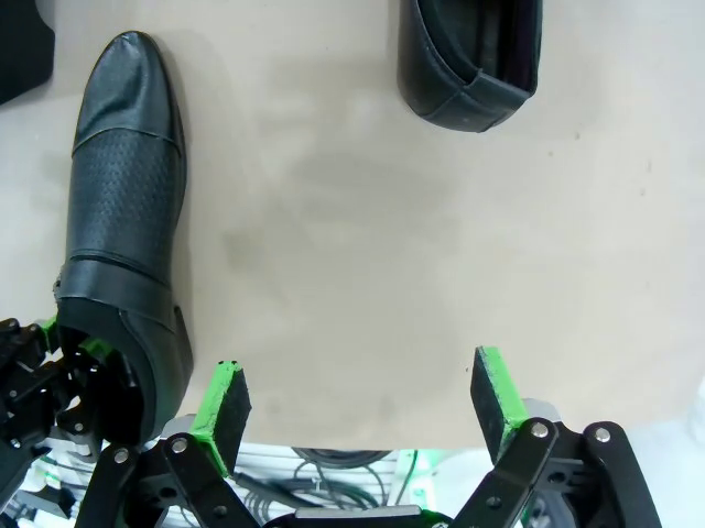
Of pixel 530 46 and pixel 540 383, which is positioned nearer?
pixel 530 46

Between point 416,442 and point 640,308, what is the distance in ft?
0.804

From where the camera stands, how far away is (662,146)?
24.4 centimetres

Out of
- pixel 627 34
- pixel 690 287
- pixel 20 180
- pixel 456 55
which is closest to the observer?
pixel 456 55

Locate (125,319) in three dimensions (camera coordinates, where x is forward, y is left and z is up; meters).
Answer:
(0.189, 0.122, -0.024)

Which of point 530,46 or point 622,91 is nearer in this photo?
point 530,46

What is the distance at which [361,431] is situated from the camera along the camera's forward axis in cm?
33.7

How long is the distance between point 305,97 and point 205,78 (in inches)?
2.65

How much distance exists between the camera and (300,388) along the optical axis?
316mm

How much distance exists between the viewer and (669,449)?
1099 millimetres

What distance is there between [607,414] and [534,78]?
366mm

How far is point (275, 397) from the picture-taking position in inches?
12.58

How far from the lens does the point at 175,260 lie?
0.270m

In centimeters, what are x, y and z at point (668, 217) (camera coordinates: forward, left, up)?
(26.8, -27.3, 5.0)

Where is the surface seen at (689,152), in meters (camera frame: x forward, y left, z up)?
(0.245, -0.291, 0.106)

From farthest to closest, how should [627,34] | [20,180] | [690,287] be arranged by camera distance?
1. [690,287]
2. [20,180]
3. [627,34]

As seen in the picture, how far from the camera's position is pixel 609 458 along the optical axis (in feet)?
0.241

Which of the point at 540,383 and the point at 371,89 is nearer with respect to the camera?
the point at 371,89

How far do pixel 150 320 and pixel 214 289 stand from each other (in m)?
0.077

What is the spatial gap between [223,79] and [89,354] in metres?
0.192

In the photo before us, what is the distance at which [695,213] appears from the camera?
0.876 feet

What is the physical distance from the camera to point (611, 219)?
0.268m

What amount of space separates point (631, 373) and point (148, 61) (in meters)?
0.489
